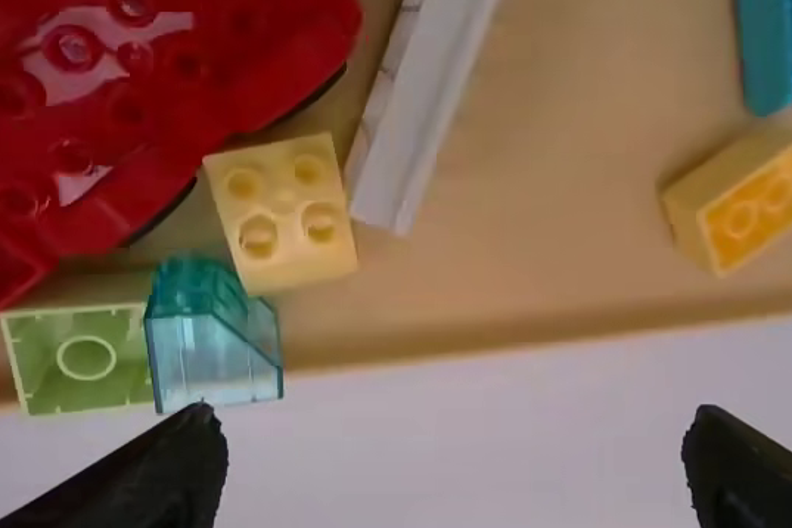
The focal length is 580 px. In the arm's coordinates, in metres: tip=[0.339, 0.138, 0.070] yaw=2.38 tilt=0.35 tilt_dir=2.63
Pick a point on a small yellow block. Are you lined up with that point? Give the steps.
Small yellow block: pixel (280, 201)
Going straight down, the gripper lands at: (359, 256)
Error right in the image ≈ -0.020 m
Error up in the image ≈ 0.020 m
Image right, in the arm's axes = (cos(yaw), sin(yaw)) = (cos(2.38), sin(2.38)) = (-0.724, 0.690)
Image up, in the arm's axes = (-sin(yaw), cos(yaw)) = (-0.690, -0.724)
Move = error right × image right + error up × image up = -0.020 × (-0.724, 0.690) + 0.020 × (-0.690, -0.724) = (0.001, -0.028) m
New position = tip + move = (0.339, 0.138) + (0.001, -0.028) = (0.340, 0.110) m
Length of the move = √(0.001² + (-0.028)²) = 0.028 m
Lined up (within 0.02 m)? 0.028 ≥ 0.02, so no
